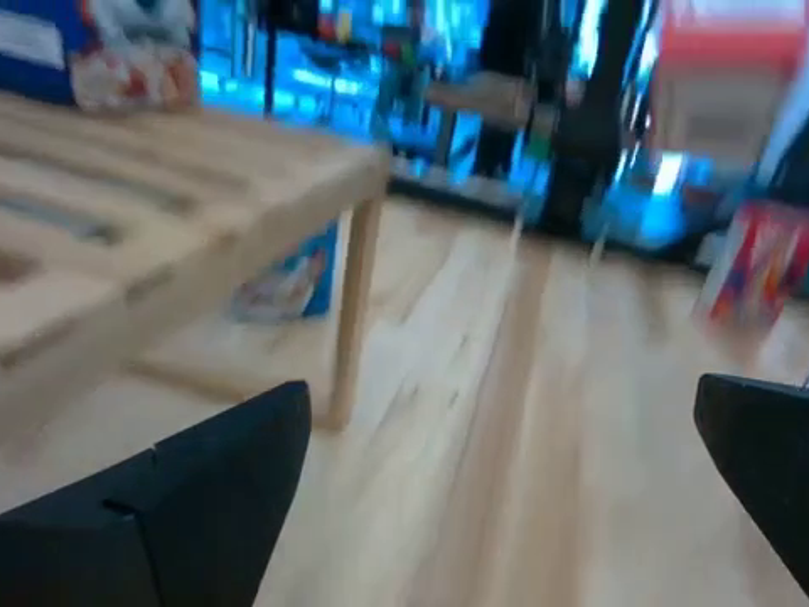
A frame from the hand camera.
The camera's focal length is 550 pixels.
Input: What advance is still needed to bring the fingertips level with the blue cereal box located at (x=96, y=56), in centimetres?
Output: 12.1
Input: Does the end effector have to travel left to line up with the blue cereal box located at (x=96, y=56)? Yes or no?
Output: yes
